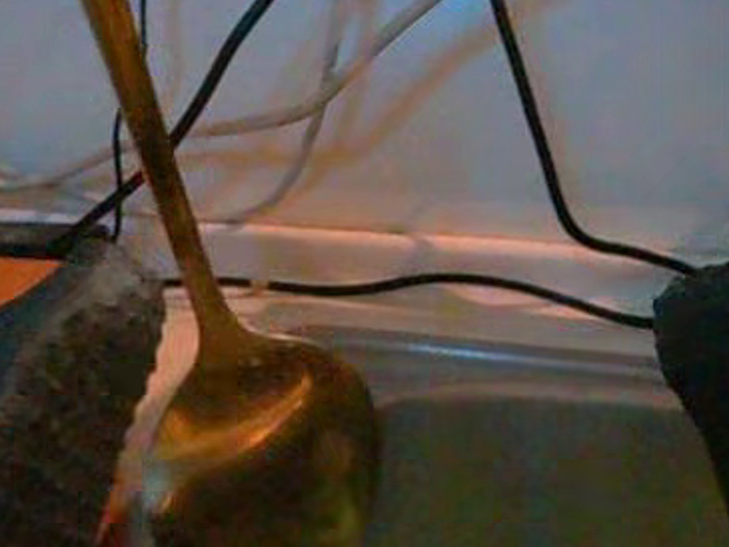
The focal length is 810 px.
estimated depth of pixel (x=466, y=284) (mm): 458
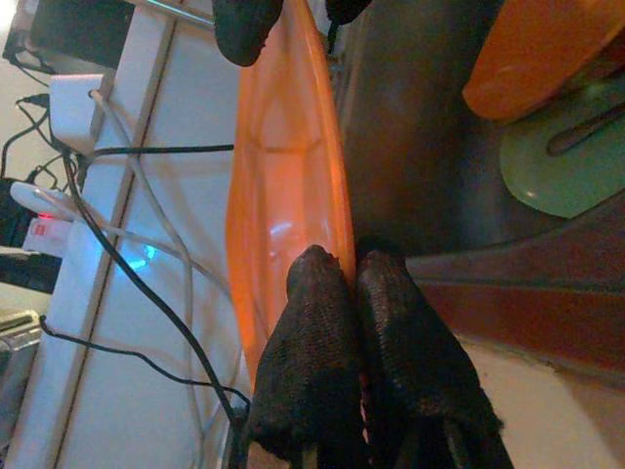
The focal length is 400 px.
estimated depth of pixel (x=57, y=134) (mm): 395
